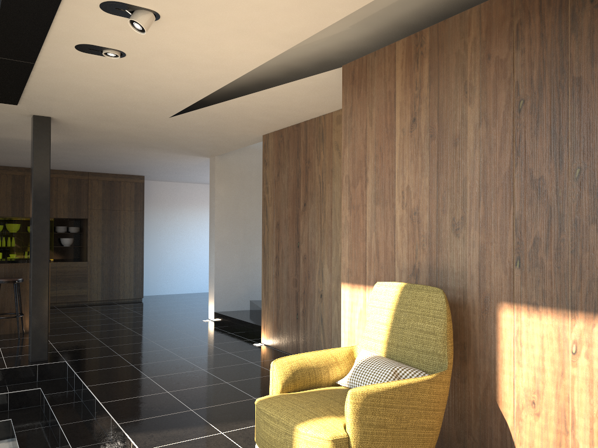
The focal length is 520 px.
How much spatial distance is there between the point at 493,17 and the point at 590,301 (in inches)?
62.6

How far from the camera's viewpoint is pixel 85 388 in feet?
15.5

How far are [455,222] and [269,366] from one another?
10.2 ft

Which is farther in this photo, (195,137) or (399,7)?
(195,137)

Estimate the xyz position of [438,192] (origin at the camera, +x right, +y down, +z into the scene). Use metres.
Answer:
(0.85, -0.23, 3.16)

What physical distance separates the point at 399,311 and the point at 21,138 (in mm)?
6136

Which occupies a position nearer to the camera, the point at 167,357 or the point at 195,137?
the point at 167,357

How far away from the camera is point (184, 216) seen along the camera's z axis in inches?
496

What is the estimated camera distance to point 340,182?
209 inches

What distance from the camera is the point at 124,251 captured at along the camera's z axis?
10932mm

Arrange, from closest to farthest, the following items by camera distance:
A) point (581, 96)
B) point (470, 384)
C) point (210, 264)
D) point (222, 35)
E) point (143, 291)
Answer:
point (581, 96)
point (470, 384)
point (222, 35)
point (210, 264)
point (143, 291)

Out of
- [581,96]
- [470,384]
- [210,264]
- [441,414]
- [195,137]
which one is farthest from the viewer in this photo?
[210,264]

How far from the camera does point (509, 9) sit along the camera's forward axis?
276cm

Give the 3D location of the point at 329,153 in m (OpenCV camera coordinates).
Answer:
(0.32, -0.83, 5.48)

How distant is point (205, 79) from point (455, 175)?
2.35 m

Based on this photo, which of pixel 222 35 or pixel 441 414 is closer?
pixel 441 414

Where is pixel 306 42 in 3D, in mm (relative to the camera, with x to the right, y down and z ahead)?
(61, -1588, 4352)

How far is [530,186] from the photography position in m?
2.65

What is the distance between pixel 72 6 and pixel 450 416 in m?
3.25

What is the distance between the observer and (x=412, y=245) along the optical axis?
11.0ft

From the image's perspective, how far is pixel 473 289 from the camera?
293 centimetres

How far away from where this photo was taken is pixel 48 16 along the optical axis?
309 cm

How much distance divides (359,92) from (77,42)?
1990 millimetres
